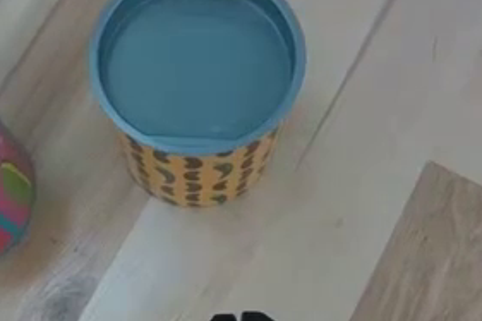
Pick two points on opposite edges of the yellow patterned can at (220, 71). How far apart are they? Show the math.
Real span ≈ 6.2 cm
Endpoints: (113, 122), (301, 34)
Span in pixels = sqrt((301 - 113)^2 + (122 - 34)^2) = 208 px
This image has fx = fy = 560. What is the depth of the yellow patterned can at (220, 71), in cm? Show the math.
Distance from the camera = focal length * real span / span in pixels = 560 * 6.2 / 208 = 16.7 cm
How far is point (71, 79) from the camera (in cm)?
22.5
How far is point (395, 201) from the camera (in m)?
0.214
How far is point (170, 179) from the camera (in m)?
0.185
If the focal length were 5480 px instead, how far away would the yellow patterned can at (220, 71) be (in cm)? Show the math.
Distance from the camera = focal length * real span / span in pixels = 5480 * 6.2 / 208 = 163.3 cm
